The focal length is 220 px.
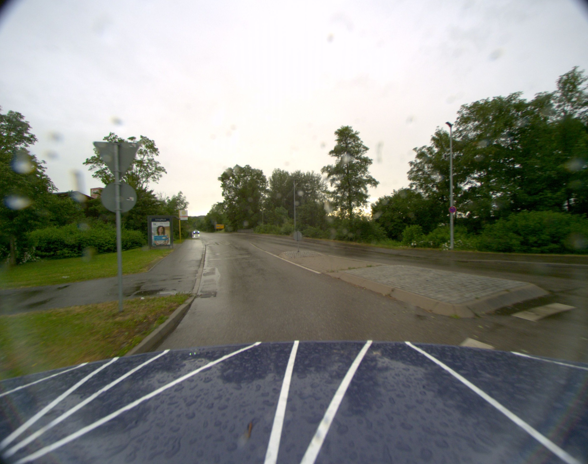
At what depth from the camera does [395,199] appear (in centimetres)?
2186

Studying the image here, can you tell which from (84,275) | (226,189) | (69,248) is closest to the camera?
(84,275)

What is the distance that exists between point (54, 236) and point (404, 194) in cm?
2926

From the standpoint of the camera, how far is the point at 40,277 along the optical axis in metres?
8.62

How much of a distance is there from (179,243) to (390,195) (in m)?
23.5

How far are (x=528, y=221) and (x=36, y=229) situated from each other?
25.0 meters

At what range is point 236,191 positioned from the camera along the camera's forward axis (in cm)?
6304

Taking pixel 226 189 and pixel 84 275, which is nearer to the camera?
pixel 84 275

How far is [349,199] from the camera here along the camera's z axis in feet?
70.4

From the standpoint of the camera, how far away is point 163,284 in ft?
24.4

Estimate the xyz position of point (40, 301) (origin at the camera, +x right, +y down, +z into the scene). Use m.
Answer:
(-6.66, 1.82, 5.78)

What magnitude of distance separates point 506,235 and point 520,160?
5898mm

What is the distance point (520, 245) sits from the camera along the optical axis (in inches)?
446

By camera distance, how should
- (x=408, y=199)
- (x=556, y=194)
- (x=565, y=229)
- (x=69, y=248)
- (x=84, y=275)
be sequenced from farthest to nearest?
(x=408, y=199)
(x=69, y=248)
(x=556, y=194)
(x=565, y=229)
(x=84, y=275)

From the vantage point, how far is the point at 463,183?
62.8ft

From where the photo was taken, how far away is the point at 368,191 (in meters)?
21.6

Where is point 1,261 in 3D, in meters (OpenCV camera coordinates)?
(-14.82, 1.48, 11.19)

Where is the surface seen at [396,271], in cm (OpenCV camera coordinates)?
(341, 130, 710)

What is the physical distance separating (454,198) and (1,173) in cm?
2589

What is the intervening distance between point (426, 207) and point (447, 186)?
8.82 ft

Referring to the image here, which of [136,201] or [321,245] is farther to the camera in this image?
[136,201]

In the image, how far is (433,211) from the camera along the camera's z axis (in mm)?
20218

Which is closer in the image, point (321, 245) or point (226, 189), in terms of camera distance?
point (321, 245)
